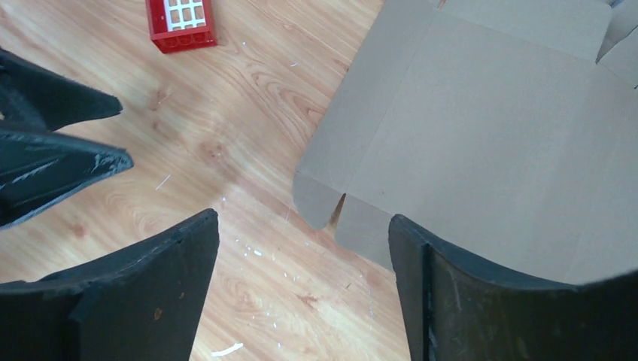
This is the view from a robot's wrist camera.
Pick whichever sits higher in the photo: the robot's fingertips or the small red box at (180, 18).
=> The small red box at (180, 18).
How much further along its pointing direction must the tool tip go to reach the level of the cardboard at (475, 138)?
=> 18.5 centimetres.
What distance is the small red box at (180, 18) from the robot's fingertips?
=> 34.5 centimetres.
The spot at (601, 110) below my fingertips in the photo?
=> No.
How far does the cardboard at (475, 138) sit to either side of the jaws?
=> 18.5 centimetres to the right.
